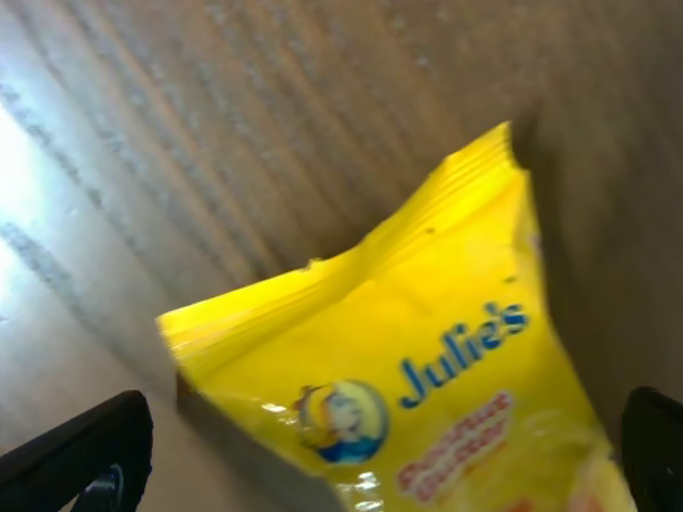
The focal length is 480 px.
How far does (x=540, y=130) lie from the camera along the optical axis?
101 millimetres

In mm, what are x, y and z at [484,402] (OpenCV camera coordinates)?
(24, 24, 78)

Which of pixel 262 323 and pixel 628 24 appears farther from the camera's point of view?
pixel 628 24

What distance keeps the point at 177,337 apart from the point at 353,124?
0.05 m

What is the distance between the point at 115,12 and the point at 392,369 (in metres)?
0.08

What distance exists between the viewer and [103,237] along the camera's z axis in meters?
0.10

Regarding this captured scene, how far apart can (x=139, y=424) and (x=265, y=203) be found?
50mm

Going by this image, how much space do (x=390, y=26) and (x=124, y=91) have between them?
0.05 m

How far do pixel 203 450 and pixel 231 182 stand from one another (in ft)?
0.20

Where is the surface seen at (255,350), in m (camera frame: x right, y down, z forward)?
(-0.013, 0.014, 0.075)

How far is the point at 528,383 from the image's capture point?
79mm

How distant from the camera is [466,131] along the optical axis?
10.0cm

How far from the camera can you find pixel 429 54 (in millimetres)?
96

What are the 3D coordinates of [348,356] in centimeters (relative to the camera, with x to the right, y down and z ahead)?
(0.1, 1.5, 7.5)

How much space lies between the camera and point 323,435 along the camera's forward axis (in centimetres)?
7.3

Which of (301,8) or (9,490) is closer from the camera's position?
(9,490)

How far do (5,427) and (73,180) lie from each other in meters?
0.06

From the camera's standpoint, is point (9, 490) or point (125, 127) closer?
point (9, 490)

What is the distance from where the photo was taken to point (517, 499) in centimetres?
8.8

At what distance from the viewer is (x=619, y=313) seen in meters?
0.11

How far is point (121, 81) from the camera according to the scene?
93mm
